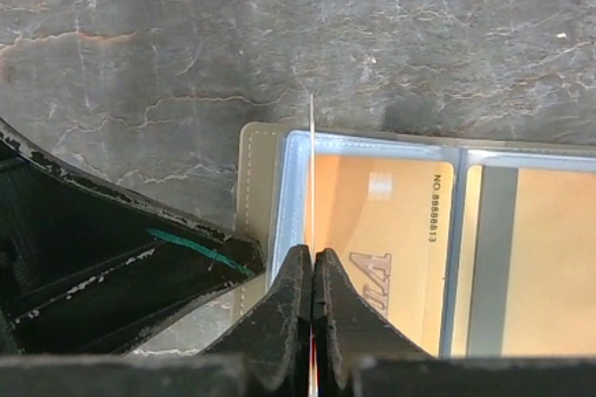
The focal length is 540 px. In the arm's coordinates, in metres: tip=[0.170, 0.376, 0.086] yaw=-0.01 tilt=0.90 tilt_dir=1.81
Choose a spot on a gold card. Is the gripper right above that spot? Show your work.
Gold card: at (382, 207)
Spot straight below the gripper: (354, 244)
Offset right in the image ~ 0.010 m
Offset up in the image ~ 0.013 m
Image right, in the arm's axes = (cos(yaw), sin(yaw)) = (cos(-0.01), sin(-0.01)) = (1.000, -0.010)
Image up, in the arm's axes = (-sin(yaw), cos(yaw)) = (0.010, 1.000)
Move = offset right * image right + offset up * image up = 0.010 * (1.000, -0.010) + 0.013 * (0.010, 1.000) = (0.010, 0.013) m
Target = tip + move = (0.170, 0.376) + (0.010, 0.013) = (0.180, 0.389) m
Distance to move = sqrt(0.010**2 + 0.013**2) = 0.016 m
Lined up (within 0.02 m)? 0.016 < 0.02, so yes
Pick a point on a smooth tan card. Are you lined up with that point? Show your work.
Smooth tan card: at (570, 214)
Spot straight below the gripper: (354, 244)
Offset right in the image ~ 0.075 m
Offset up in the image ~ 0.011 m
Image right, in the arm's axes = (cos(yaw), sin(yaw)) = (cos(-0.01), sin(-0.01)) = (1.000, -0.010)
Image up, in the arm's axes = (-sin(yaw), cos(yaw)) = (0.010, 1.000)
Move = offset right * image right + offset up * image up = 0.075 * (1.000, -0.010) + 0.011 * (0.010, 1.000) = (0.075, 0.010) m
Target = tip + move = (0.170, 0.376) + (0.075, 0.010) = (0.245, 0.386) m
Distance to move = sqrt(0.075**2 + 0.010**2) = 0.076 m
Lined up (within 0.02 m)? 0.076 >= 0.02, so no
